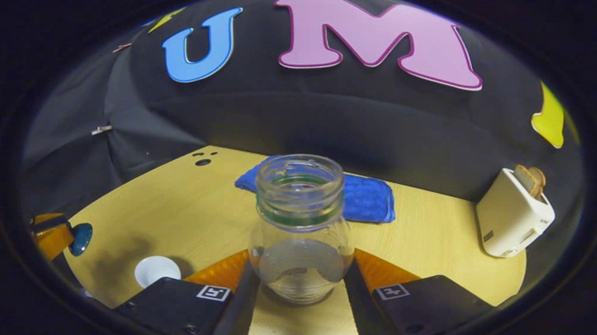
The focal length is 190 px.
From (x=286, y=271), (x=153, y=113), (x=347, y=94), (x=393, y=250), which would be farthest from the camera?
(x=153, y=113)

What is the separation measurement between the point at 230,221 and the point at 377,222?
27.0cm

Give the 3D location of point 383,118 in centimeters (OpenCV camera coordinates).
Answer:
(16.1, -10.8, 32.2)

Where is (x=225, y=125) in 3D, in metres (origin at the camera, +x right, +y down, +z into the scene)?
(-0.213, -0.144, 0.510)

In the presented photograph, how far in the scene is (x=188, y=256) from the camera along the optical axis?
8.93 inches

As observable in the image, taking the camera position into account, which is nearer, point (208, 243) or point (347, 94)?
point (208, 243)

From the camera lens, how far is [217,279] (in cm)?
7.9

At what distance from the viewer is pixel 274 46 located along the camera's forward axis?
0.302 m

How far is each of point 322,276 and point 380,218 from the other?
0.242 metres

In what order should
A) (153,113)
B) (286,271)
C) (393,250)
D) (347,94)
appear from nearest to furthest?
(286,271)
(393,250)
(347,94)
(153,113)

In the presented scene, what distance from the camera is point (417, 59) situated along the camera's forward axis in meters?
0.214

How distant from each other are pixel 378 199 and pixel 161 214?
44.2cm

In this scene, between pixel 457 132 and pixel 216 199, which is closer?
pixel 457 132

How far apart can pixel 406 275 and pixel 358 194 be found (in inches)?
10.58

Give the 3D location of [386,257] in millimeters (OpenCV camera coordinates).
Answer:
(140, 159, 242)

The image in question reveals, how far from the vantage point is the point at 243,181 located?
39.2 cm

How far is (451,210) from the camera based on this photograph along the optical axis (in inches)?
12.64

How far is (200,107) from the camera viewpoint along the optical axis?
47.0 cm

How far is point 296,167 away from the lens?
3.49 inches

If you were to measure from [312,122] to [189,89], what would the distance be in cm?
37.2

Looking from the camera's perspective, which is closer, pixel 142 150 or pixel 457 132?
pixel 457 132

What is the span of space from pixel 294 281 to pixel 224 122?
51.3 cm

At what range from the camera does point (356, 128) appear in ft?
1.195
